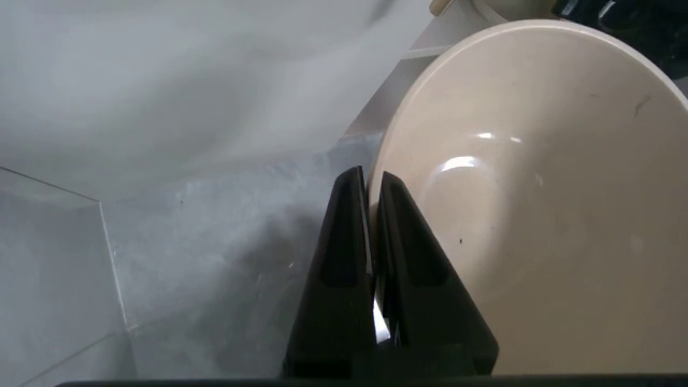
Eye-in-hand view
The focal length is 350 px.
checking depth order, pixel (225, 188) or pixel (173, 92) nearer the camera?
Pixel (173, 92).
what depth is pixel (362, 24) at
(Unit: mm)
Approx. 280 millimetres.
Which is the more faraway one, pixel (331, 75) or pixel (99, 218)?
Pixel (99, 218).
